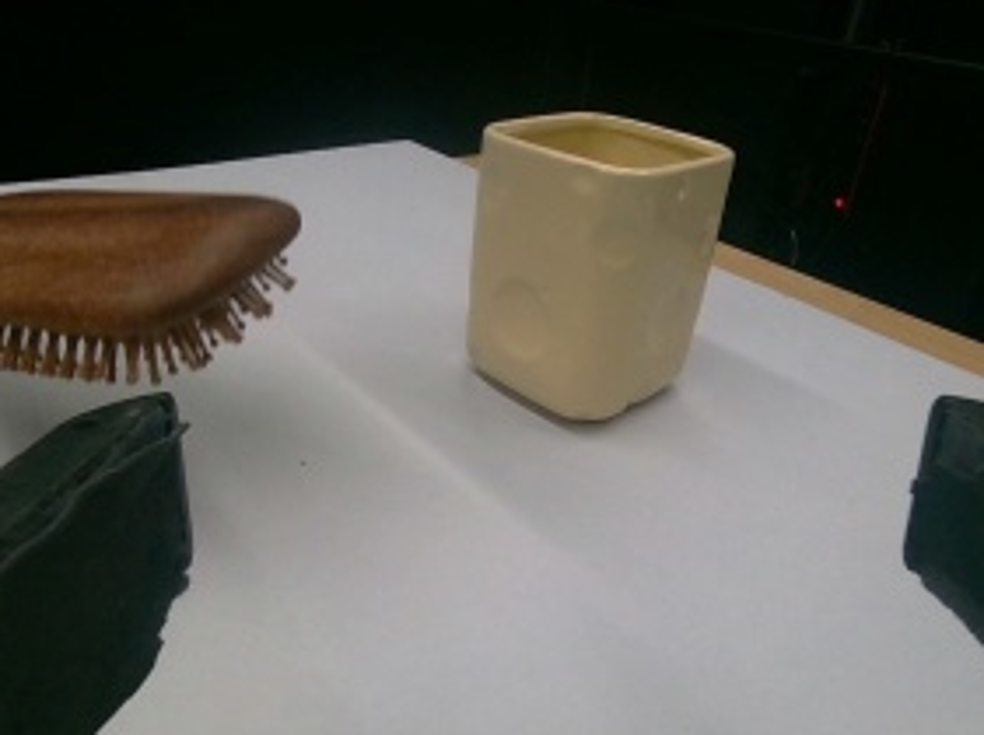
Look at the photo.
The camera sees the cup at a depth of 26 cm.
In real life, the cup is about 13 cm long.
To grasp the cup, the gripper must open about 10 cm.
